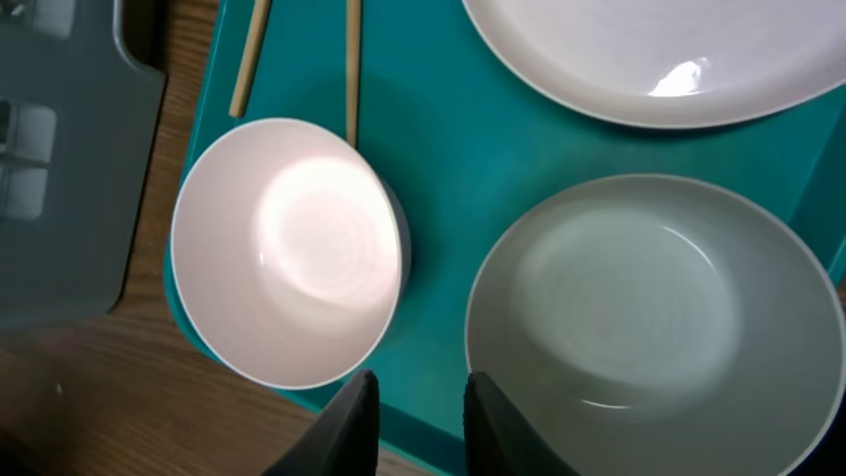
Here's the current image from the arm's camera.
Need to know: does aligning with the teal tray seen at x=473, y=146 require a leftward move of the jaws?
no
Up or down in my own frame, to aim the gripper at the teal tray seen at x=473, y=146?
up
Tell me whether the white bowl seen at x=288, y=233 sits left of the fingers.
yes
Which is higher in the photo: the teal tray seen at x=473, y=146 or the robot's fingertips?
the teal tray seen at x=473, y=146
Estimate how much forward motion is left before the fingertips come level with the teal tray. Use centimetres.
13.4 cm
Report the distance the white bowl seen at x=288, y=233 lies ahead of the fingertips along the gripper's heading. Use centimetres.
13.7 cm
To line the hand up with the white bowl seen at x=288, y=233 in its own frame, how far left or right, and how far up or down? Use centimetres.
left by 7.1 cm / down by 2.3 cm
